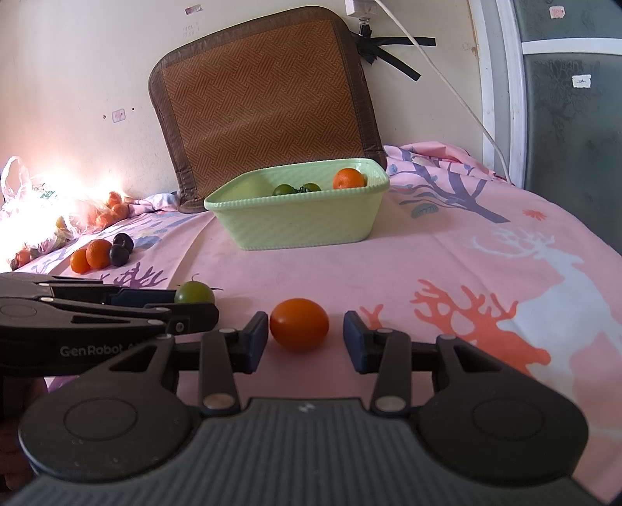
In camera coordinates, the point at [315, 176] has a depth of 37 centimetres.
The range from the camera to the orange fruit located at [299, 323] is 13 centimetres.
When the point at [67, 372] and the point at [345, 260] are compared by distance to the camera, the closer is the point at [67, 372].
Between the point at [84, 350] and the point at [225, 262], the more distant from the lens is the point at [225, 262].
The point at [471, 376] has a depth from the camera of 6 centimetres.
